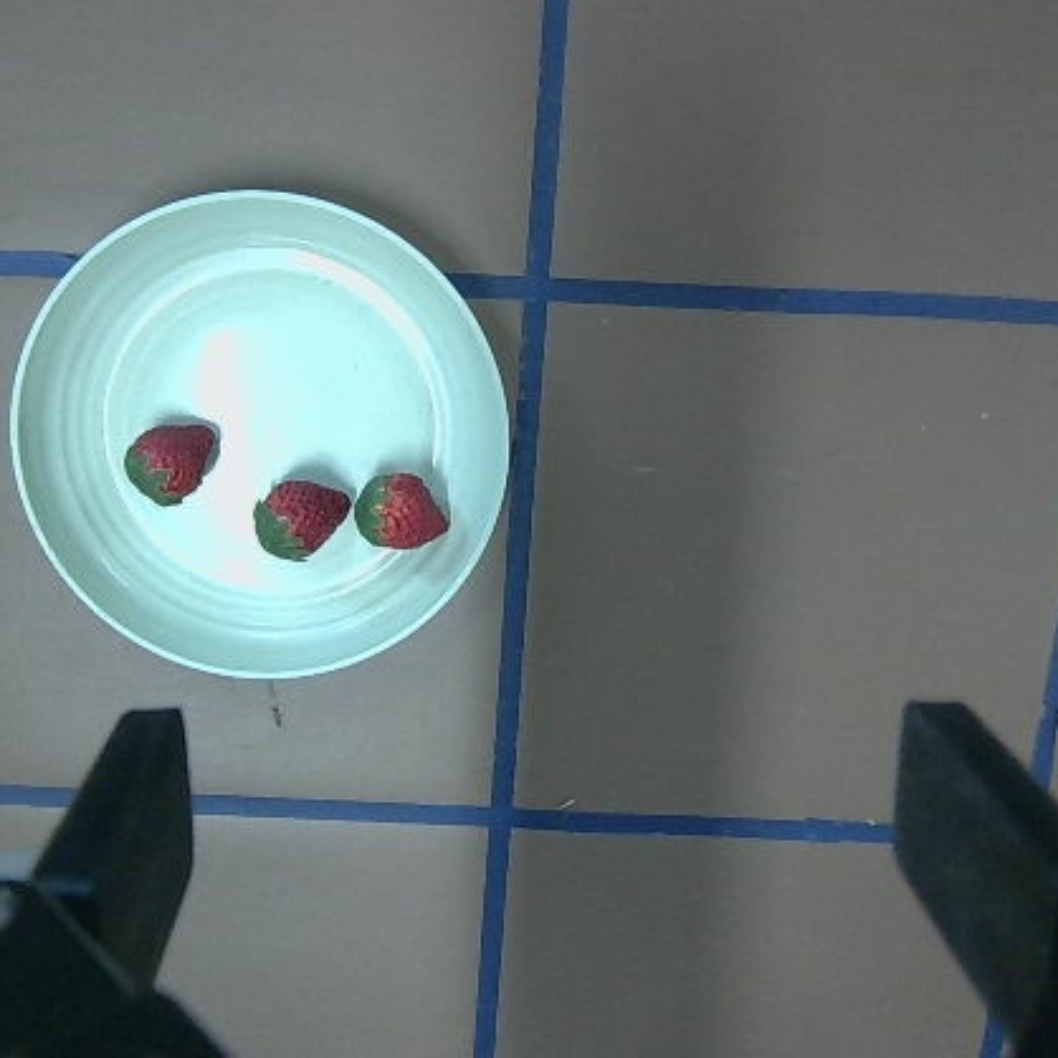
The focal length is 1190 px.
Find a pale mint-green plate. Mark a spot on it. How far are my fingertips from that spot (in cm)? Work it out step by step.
Where the fingertips would meet: pixel (540, 733), depth ≈ 15.9 cm
Pale mint-green plate: pixel (269, 317), depth ≈ 47.8 cm
Forward = object depth - fingertip depth = 47.8 - 15.9 = 31.9 cm
Right of the fingertips ≈ -8.7 cm
Down from the fingertips ≈ -9.1 cm
Total distance = sqrt(forward^2 + right^2 + down^2) = sqrt(31.9^2 + (-8.7)^2 + (-9.1)^2) = 34.3 cm
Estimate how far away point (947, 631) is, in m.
0.51
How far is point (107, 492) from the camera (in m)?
0.49
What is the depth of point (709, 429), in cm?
49.3
